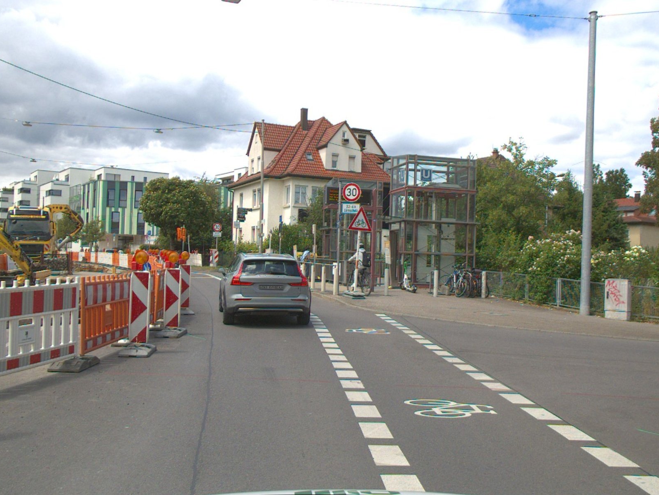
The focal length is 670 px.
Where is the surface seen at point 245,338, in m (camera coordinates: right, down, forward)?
(-1.54, 1.57, 12.15)

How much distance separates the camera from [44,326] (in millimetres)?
12916

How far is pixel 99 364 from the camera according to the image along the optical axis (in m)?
8.61

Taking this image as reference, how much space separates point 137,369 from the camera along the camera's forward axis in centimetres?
845

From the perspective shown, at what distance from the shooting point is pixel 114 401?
21.7ft

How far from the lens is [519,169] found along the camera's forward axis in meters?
40.4

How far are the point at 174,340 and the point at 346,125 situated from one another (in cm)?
4695

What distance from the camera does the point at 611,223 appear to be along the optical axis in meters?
70.6

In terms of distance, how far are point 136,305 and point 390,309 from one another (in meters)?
9.56

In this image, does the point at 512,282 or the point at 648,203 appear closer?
the point at 512,282

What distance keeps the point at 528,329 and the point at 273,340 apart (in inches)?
254

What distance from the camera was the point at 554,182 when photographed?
133ft

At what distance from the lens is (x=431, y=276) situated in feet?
78.3

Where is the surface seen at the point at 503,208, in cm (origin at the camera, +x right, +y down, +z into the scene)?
(1023, -216, 3951)

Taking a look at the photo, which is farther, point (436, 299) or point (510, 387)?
point (436, 299)

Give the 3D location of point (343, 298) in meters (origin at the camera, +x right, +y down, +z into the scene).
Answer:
(0.43, 1.49, 20.76)

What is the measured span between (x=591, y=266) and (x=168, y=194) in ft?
137

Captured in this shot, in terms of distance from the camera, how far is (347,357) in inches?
391

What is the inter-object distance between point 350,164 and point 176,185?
49.0 feet

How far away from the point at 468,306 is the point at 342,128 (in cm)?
3891

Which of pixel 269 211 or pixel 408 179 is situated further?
pixel 269 211

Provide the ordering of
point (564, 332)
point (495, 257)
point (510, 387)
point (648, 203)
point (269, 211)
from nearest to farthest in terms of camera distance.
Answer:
point (510, 387) < point (564, 332) < point (495, 257) < point (648, 203) < point (269, 211)

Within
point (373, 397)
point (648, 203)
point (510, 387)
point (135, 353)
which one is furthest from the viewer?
point (648, 203)
